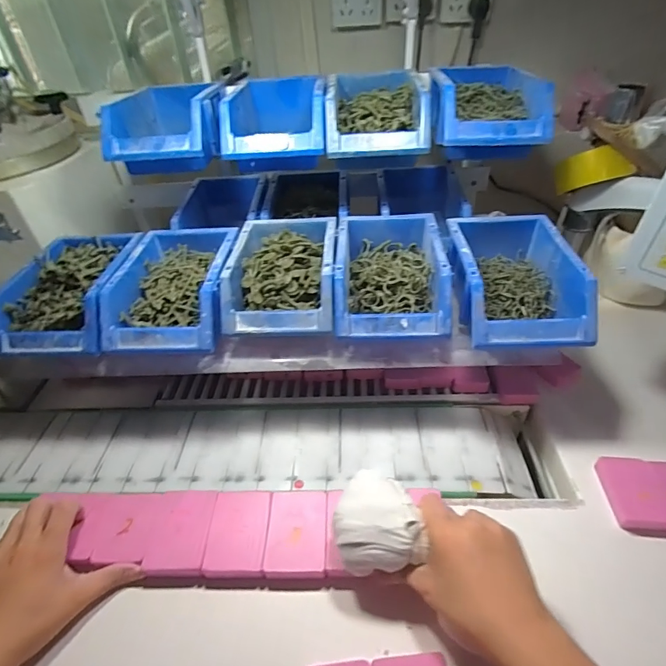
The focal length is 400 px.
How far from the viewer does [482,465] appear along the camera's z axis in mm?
448

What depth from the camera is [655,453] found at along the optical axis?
463mm

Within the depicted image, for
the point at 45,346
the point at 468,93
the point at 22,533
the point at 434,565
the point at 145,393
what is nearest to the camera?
the point at 434,565

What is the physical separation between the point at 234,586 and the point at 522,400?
39.2cm

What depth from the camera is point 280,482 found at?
17.48 inches

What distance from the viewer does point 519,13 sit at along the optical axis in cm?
80.8

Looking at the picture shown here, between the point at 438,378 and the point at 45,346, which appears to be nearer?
the point at 45,346

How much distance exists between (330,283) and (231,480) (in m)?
0.246

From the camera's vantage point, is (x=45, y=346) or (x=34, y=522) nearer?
(x=34, y=522)

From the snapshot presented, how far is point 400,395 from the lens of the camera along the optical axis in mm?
540

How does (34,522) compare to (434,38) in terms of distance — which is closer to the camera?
(34,522)

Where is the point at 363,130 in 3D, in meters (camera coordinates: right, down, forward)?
(0.037, -0.250, 0.500)

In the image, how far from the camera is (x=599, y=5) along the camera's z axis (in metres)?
0.774

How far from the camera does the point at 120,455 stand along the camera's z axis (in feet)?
1.594

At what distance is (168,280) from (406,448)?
339 mm

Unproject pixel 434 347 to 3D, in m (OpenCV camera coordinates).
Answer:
(0.114, 0.016, 0.451)

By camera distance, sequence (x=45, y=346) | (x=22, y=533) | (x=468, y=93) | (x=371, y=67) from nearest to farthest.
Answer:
1. (x=22, y=533)
2. (x=45, y=346)
3. (x=468, y=93)
4. (x=371, y=67)

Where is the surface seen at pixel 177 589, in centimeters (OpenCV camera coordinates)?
(-14.6, 24.1, 37.9)

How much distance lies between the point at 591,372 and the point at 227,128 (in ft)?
1.867

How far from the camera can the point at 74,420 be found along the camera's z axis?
530mm

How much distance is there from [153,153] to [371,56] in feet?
1.910

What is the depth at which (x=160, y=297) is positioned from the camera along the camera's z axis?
461 millimetres

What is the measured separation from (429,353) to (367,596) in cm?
24.1
